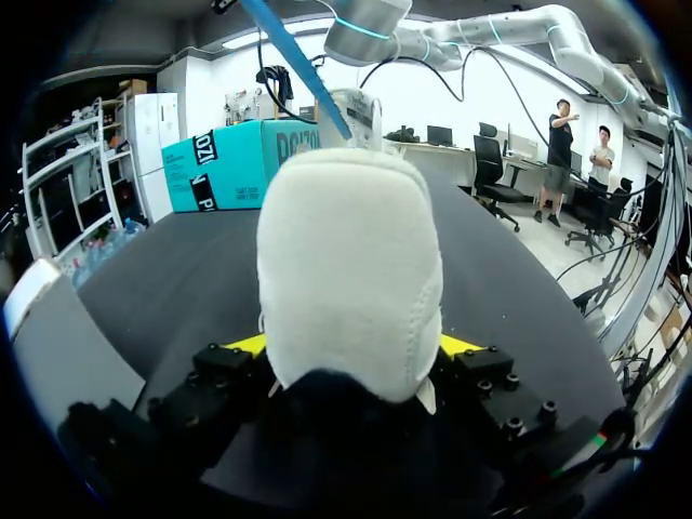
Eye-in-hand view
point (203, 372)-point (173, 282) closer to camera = point (203, 372)
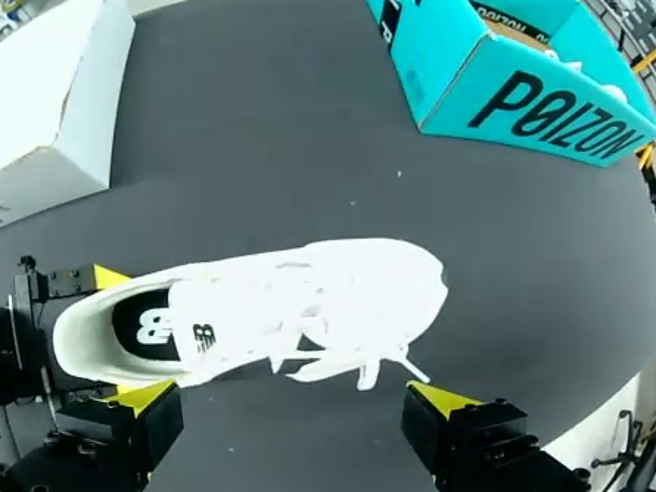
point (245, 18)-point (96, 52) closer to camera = point (96, 52)
